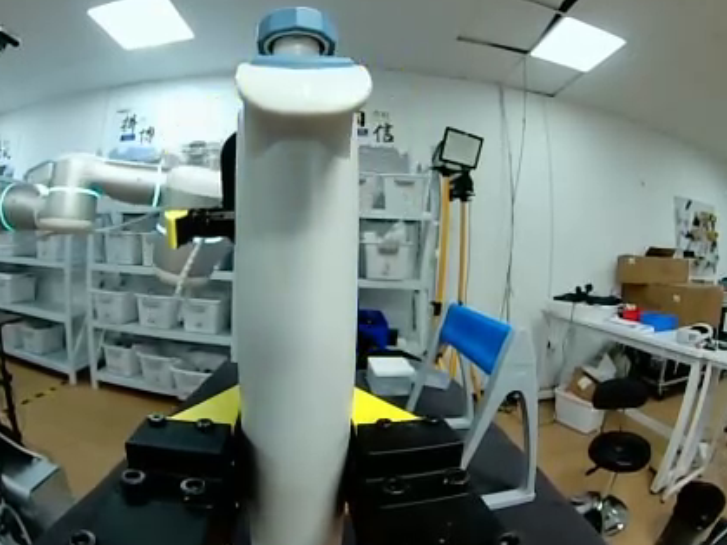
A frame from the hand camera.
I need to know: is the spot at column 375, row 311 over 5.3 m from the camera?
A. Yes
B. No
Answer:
B. No
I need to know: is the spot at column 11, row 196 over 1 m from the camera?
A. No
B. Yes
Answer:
A. No
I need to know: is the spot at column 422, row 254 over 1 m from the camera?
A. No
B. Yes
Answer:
B. Yes
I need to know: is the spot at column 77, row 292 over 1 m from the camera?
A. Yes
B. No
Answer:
A. Yes
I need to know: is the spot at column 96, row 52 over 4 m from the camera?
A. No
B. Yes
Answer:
A. No
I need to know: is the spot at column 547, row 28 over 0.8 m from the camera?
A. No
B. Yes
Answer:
B. Yes
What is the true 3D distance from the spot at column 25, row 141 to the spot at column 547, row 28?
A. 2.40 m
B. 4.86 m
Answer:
B. 4.86 m
